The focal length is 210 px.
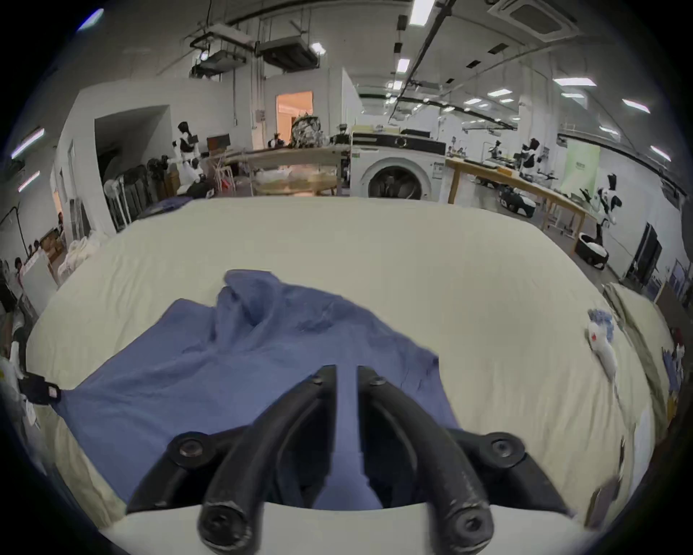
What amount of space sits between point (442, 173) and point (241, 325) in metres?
1.327

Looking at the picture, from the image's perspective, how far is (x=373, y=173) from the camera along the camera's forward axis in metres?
1.166

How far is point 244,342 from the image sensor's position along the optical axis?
23.8cm

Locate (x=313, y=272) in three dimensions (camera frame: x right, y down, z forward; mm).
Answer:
(-60, -10, 375)

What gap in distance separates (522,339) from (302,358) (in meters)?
0.341

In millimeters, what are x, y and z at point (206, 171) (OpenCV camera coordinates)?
(-2964, -2262, 3316)

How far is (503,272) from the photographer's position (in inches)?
15.22

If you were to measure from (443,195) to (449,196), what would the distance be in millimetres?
74

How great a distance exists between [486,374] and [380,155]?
4.001 feet

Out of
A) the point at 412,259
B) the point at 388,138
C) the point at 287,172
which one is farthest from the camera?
the point at 287,172

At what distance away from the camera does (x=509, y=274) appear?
38.0 centimetres

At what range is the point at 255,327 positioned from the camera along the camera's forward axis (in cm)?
25.2

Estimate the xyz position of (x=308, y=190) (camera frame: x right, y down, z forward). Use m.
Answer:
(-0.275, -0.639, 1.405)

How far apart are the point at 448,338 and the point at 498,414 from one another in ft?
0.426

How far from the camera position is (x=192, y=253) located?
1.384 feet

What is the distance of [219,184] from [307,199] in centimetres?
386.6

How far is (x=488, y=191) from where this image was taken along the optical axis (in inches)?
173.02

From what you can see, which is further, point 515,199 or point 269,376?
point 515,199

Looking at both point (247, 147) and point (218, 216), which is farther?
point (247, 147)

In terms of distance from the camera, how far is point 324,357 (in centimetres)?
23.1

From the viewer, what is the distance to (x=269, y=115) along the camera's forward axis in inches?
179.85

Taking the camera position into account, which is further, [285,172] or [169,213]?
[285,172]

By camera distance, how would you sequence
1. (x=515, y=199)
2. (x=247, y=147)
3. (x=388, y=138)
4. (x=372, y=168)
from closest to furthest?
(x=388, y=138), (x=372, y=168), (x=515, y=199), (x=247, y=147)
